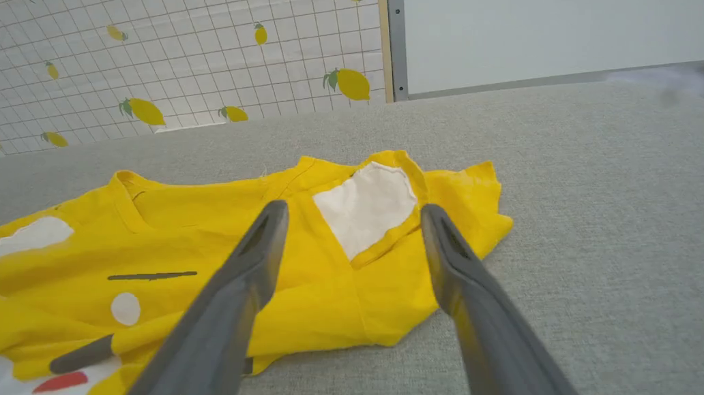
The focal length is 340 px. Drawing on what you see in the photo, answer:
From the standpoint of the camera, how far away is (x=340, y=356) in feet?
0.50

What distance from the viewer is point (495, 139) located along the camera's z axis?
0.28m

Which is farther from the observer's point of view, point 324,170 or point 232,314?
point 324,170

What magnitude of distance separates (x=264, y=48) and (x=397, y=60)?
1.264ft

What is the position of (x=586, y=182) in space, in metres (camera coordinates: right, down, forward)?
(0.157, -0.010, 0.226)

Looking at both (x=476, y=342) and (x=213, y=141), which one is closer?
(x=476, y=342)

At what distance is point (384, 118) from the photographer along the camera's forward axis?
336 millimetres

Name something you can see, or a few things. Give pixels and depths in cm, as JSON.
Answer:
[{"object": "patched sleeve", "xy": [376, 203], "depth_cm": 19.0}]

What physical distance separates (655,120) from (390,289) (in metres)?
0.30

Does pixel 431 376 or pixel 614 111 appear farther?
pixel 614 111

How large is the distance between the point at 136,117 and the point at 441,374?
1.05m

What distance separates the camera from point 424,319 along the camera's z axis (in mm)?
152

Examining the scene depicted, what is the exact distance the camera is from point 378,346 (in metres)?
0.15

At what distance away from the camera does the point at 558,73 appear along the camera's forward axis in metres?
1.00

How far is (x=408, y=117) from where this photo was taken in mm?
331

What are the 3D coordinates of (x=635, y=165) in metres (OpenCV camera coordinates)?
(0.202, -0.023, 0.238)

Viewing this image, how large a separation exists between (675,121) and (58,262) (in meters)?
0.48

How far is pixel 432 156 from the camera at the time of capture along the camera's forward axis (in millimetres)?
264
